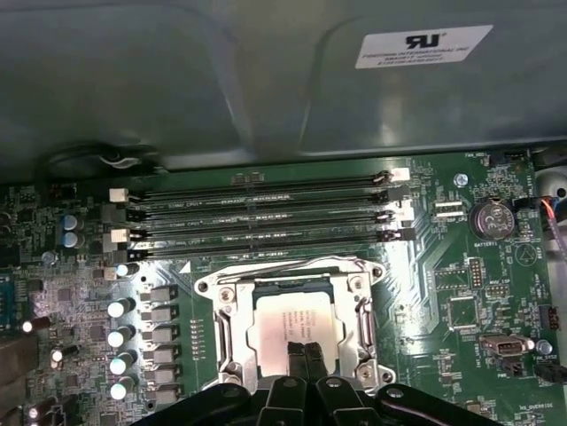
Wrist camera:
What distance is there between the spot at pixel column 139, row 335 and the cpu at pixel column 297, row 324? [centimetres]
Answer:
8.4
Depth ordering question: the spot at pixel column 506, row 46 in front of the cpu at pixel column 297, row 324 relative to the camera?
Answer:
Yes.
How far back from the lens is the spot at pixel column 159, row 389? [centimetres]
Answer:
17.9
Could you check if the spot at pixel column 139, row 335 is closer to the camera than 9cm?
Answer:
No.
